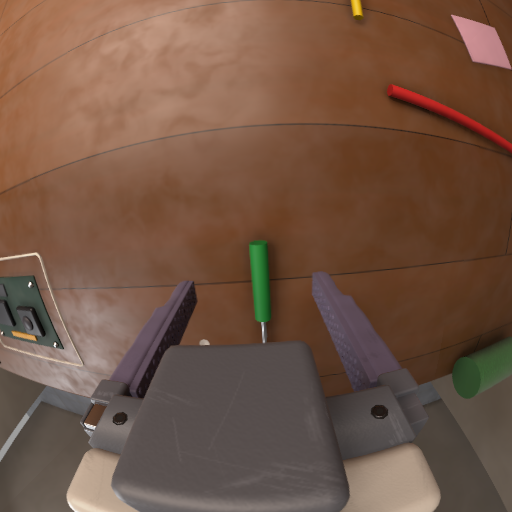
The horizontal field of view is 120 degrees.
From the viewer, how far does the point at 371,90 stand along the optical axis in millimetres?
172

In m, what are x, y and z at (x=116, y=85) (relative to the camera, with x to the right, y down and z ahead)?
(-0.133, -0.163, 0.168)

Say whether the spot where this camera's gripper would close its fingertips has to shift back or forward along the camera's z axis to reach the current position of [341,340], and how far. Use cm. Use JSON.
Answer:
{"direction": "back", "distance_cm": 6.5}

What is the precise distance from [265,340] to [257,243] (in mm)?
103

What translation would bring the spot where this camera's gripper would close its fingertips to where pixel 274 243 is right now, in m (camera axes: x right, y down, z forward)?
(0.018, -0.033, 0.052)

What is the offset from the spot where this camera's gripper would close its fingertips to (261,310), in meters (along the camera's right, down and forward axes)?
(0.007, 0.029, 0.057)

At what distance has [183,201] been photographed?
0.679ft

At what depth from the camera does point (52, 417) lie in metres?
1.376

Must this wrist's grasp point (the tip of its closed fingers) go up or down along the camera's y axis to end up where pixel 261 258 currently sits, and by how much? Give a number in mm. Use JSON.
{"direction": "up", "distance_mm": 20}

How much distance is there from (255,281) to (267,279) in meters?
0.011

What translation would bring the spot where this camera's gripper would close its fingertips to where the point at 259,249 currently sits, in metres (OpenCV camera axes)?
(0.005, -0.027, 0.038)

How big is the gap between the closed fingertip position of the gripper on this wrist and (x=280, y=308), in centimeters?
8.4

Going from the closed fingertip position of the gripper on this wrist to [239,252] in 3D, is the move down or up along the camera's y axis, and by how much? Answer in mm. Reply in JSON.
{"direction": "up", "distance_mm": 25}

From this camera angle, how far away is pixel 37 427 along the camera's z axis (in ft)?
3.960

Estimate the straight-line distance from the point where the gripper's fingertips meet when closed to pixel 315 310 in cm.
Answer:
10.4

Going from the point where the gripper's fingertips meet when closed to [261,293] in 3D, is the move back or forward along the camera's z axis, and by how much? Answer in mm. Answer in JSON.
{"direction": "forward", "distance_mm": 51}

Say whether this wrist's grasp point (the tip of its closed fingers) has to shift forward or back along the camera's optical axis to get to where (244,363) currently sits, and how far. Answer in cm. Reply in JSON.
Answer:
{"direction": "back", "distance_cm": 12.5}

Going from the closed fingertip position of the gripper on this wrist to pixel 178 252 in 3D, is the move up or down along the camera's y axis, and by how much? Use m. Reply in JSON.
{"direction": "up", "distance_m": 0.025}

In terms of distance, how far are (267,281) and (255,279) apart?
0.011 metres

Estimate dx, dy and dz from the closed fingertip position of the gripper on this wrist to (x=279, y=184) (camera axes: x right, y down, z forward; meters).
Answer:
(0.022, -0.083, 0.035)
